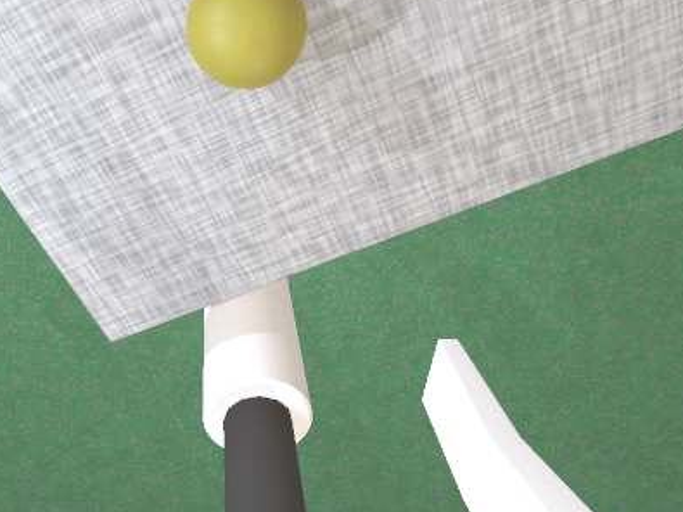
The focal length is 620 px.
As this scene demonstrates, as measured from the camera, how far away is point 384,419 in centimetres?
194.7

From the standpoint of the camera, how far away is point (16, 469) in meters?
1.831

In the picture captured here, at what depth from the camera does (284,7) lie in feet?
1.000

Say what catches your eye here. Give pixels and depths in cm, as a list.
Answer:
- ball (246, 26): 29.8 cm

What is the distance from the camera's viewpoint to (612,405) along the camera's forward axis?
2.053 metres

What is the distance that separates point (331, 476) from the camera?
205.7cm

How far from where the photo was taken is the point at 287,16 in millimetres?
307
